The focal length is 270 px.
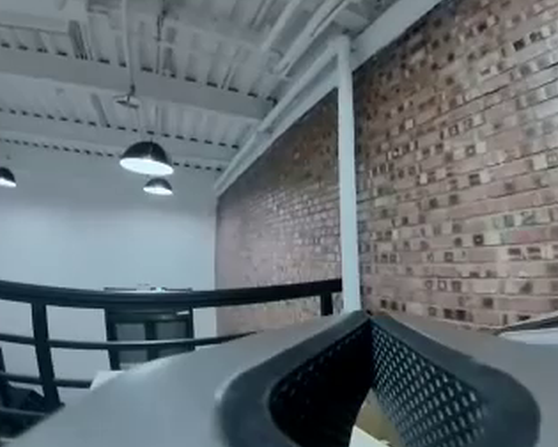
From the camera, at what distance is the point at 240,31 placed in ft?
6.378

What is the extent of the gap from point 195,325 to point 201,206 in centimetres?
259.9

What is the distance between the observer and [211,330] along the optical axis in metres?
6.115

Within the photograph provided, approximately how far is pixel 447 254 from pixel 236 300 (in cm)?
97.3

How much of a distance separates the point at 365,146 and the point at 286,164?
1.253 meters

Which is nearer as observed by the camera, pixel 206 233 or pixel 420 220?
pixel 420 220

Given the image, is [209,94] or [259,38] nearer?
[259,38]

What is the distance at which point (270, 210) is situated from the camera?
9.734 feet

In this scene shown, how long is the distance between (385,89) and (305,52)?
1.113m

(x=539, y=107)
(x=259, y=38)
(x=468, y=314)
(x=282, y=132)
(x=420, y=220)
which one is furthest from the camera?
(x=282, y=132)

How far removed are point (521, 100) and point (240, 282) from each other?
4.018m

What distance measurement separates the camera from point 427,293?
40.68 inches

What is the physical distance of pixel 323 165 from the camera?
76.04 inches

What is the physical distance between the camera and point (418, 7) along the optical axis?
1.028 m

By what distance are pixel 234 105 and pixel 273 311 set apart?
2271mm

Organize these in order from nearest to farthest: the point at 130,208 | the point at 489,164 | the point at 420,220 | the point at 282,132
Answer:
the point at 489,164 → the point at 420,220 → the point at 282,132 → the point at 130,208

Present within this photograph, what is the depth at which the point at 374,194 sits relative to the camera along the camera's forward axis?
137.6 cm

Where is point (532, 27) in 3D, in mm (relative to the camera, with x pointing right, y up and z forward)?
(853, 705, 510)

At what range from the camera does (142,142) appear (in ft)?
7.954

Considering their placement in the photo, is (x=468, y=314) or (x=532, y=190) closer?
(x=532, y=190)

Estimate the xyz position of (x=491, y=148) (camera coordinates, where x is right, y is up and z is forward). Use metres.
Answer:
(0.753, 0.263, 0.736)

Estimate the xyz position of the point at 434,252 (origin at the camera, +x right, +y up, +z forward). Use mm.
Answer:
(639, -142, 1001)

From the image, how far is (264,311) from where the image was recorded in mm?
3060
